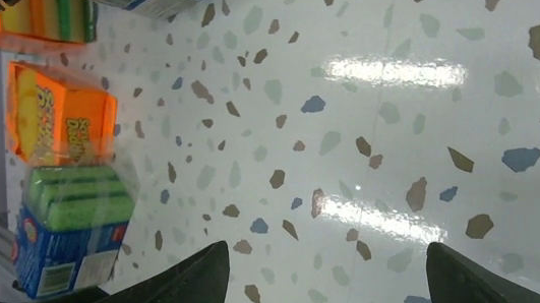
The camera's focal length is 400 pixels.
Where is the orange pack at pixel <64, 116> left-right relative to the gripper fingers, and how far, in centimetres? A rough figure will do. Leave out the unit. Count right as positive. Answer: -26
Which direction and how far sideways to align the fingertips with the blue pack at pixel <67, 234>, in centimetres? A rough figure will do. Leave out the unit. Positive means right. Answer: -24
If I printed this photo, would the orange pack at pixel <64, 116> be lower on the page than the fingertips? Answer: no
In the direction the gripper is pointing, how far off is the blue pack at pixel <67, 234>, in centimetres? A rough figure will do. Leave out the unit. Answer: 13
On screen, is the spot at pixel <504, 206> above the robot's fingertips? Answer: yes
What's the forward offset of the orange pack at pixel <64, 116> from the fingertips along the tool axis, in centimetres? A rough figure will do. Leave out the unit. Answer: 23
